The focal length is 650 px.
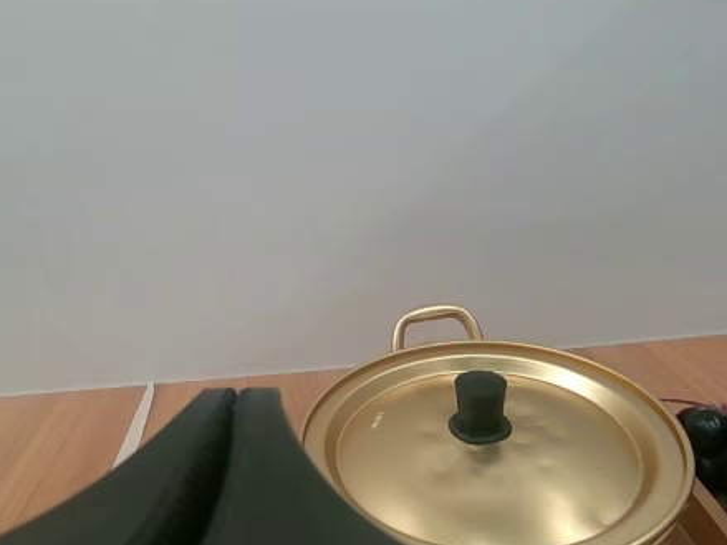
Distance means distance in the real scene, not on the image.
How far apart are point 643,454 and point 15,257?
0.438 m

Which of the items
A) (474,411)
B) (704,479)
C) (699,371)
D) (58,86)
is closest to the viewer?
(474,411)

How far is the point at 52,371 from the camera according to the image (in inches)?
20.02

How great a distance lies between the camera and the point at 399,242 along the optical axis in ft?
1.582

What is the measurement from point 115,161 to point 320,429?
10.12 inches

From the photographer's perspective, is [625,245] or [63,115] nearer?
[63,115]

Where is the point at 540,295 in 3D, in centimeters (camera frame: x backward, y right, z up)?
(-50.5, 13.5, -1.8)

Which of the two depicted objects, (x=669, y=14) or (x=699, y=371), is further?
(x=699, y=371)

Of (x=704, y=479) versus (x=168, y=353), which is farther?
(x=168, y=353)

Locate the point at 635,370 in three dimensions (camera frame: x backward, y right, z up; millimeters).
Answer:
(-485, 199, -72)

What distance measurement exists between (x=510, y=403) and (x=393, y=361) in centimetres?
7.6

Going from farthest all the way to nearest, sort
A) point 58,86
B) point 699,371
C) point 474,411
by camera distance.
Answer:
1. point 699,371
2. point 58,86
3. point 474,411

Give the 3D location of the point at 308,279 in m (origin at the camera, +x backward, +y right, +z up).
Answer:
(-0.489, -0.042, -0.005)

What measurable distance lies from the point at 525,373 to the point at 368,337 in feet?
0.574

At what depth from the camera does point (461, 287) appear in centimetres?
49.9

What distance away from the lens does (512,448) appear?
285 millimetres

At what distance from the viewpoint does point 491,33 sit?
42.9 cm

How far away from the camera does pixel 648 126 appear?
46.0cm

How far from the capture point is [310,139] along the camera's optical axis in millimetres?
449

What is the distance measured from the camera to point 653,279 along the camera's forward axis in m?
0.504

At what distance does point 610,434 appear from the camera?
0.298 m

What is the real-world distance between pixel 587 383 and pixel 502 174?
18.2 centimetres

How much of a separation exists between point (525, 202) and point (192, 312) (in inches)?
10.36
